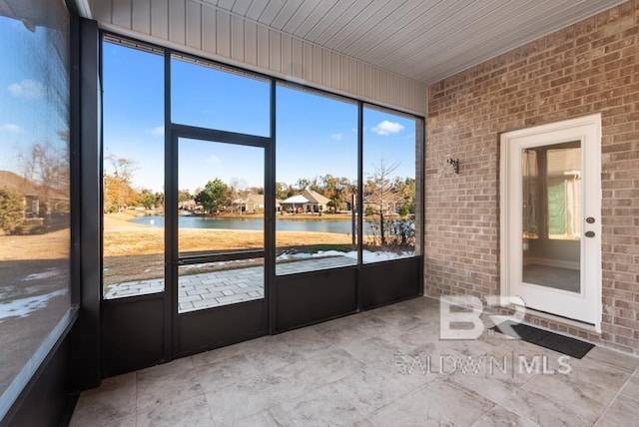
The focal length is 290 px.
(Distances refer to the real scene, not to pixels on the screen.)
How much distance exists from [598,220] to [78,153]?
15.2 ft

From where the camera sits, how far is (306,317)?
3406mm

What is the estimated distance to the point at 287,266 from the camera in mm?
3326

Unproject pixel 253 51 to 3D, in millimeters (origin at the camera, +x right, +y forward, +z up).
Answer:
(-669, 2965, 1635)

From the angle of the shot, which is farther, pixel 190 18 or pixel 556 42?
pixel 556 42

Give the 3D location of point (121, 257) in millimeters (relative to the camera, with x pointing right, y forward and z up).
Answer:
(-1675, 2486, -375)

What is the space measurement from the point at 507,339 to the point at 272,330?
7.99ft

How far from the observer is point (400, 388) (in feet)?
7.18

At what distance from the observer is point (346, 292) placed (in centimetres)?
374

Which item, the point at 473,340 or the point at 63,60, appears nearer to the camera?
the point at 63,60

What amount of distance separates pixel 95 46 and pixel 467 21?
3347 mm

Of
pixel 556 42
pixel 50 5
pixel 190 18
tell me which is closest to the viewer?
pixel 50 5

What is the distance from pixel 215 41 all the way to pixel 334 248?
2.58 m

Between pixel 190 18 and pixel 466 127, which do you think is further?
pixel 466 127

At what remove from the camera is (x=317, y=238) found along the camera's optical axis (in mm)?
3625

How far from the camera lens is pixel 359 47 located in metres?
3.46

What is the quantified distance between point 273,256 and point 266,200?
616 mm

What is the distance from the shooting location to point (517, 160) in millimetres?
3586

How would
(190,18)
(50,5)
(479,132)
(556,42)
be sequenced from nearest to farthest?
(50,5) < (190,18) < (556,42) < (479,132)

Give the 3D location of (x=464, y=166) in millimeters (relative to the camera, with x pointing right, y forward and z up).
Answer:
(1971, 3992, 643)

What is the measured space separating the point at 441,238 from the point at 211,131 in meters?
3.41

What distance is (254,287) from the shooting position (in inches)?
122

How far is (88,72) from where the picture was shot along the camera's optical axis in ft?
7.22
